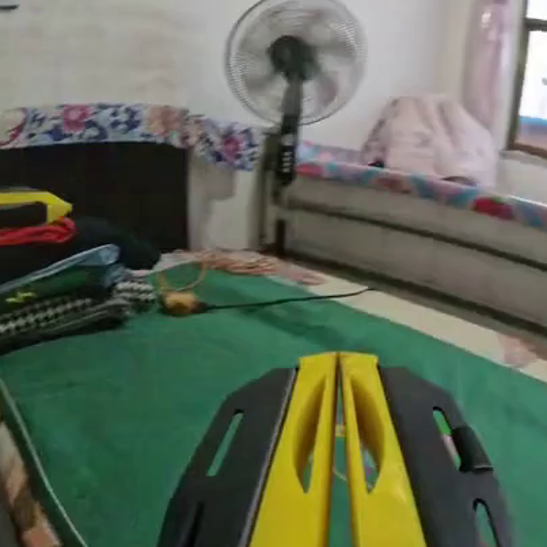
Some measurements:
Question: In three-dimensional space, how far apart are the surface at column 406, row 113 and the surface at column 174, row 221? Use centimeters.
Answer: about 193.5cm

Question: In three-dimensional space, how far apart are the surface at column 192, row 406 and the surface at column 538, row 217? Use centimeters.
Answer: about 133.0cm

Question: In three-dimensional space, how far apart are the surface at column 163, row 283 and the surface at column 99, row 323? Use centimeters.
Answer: about 33.3cm

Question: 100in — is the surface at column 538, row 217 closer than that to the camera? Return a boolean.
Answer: true

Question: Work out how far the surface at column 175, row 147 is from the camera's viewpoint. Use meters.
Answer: about 1.578m

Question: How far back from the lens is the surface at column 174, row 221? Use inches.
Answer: about 65.6in

